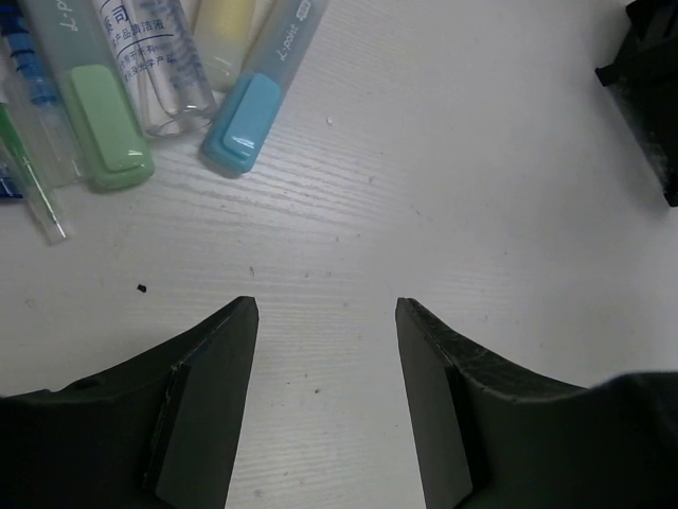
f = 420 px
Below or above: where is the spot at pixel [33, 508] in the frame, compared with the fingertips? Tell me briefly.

In the frame, the spot at pixel [33, 508] is below the fingertips.

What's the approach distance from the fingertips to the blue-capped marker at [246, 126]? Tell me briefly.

That'd be 86 millimetres.

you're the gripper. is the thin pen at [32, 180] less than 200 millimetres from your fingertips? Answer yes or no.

yes

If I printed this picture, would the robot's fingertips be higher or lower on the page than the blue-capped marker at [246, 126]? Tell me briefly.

In the picture, the robot's fingertips appear lower than the blue-capped marker at [246, 126].

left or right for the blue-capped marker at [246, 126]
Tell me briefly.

Looks like left.

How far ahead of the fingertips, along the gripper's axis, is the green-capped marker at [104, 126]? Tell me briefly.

59 millimetres in the pointing direction.

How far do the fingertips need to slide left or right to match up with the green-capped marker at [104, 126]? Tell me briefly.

Roughly 86 millimetres left for the green-capped marker at [104, 126].

